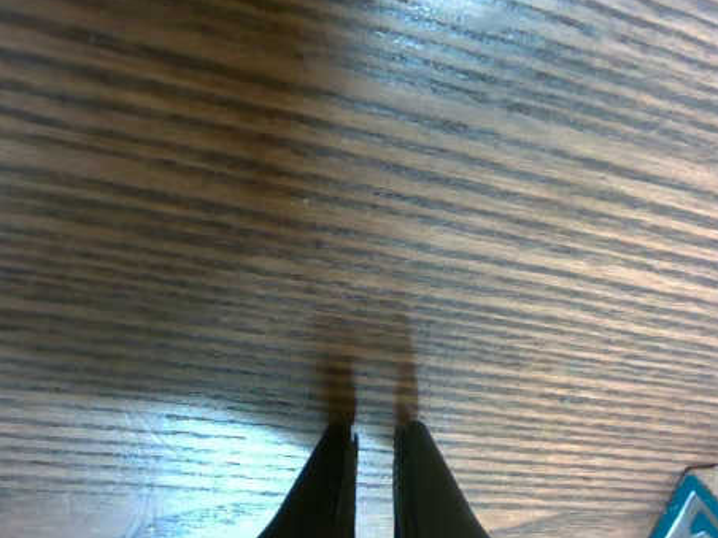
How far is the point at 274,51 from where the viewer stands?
0.219 ft

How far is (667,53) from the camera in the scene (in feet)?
0.242

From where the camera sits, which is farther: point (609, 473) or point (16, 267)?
point (609, 473)

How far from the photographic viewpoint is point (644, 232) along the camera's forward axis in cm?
8.7

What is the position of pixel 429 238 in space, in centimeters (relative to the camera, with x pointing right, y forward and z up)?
(1.1, 8.2, 0.5)

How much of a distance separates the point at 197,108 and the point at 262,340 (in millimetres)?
38

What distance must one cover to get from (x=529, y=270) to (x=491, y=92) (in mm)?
31

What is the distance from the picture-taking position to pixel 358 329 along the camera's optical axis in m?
0.087

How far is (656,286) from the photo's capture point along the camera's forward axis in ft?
0.304

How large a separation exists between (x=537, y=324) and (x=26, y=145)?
8.4 centimetres

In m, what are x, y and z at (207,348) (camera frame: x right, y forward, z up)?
(-0.025, 0.085, -0.013)

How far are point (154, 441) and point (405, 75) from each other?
75mm

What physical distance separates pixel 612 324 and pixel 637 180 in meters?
0.028

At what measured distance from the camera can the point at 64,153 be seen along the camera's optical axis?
0.068 m

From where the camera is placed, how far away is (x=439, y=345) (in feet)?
0.299

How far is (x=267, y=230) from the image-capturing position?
0.254ft

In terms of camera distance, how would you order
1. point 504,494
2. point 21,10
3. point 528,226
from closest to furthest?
point 21,10
point 528,226
point 504,494

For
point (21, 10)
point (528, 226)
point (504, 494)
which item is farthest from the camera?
point (504, 494)

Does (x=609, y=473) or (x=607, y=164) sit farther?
(x=609, y=473)

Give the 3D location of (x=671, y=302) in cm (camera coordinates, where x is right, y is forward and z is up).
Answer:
(5.8, 9.5, -0.6)

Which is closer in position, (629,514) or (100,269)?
(100,269)

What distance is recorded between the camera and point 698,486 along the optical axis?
0.114 meters

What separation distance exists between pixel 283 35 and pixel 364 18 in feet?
0.035
